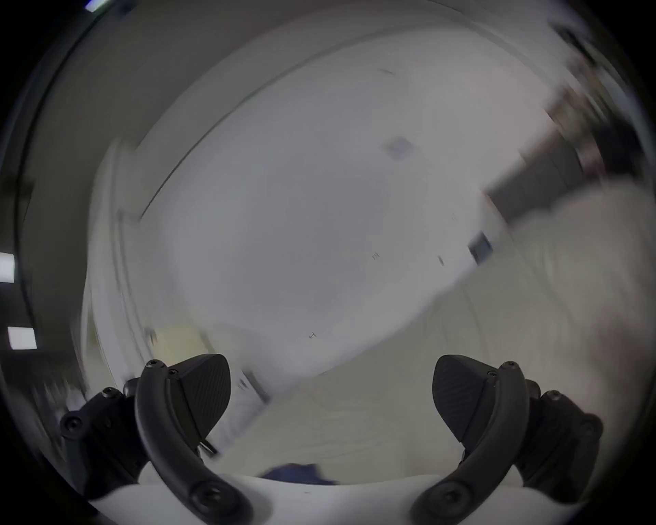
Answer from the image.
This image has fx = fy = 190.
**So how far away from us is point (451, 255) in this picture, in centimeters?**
111.2 cm.

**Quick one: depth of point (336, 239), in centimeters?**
125.8 cm.

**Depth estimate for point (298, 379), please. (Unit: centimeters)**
125.9 cm.

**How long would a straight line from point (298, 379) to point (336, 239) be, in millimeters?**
1047 mm.

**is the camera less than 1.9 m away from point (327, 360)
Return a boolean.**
True

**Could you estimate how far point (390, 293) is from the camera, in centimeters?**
117.5 cm.

